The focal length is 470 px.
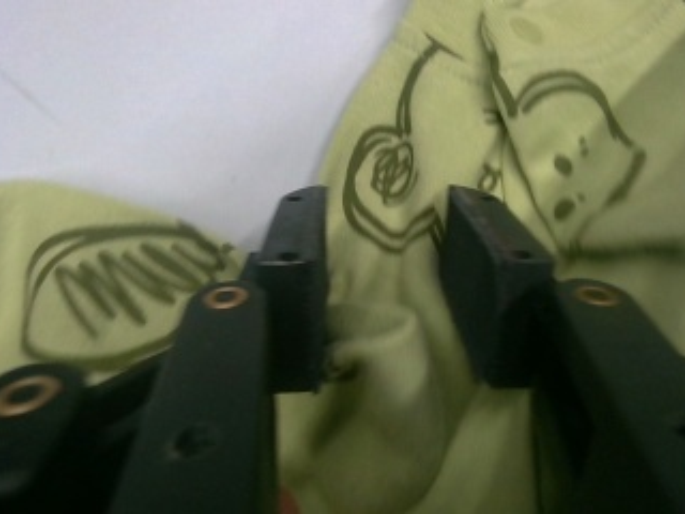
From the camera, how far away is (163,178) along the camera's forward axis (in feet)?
0.380

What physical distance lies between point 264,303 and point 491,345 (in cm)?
4.0

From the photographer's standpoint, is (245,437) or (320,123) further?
(320,123)

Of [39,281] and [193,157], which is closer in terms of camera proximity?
[39,281]

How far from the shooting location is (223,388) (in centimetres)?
5.8

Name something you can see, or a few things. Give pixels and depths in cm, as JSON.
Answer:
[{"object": "cloth", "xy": [379, 333], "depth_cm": 9.6}]

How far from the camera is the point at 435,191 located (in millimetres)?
108

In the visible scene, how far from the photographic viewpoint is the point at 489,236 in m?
0.084

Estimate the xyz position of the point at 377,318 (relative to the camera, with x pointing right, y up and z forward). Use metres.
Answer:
(0.008, -0.013, 0.098)

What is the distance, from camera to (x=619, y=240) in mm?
106

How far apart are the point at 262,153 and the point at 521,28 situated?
0.254ft

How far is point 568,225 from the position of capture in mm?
110

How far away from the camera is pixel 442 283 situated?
10.4cm

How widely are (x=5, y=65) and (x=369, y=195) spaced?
0.103 metres

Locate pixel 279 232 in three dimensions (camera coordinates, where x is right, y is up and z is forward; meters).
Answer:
(-0.012, 0.005, 0.088)

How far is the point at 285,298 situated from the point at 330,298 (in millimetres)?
22

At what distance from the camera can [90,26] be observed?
12.9 cm
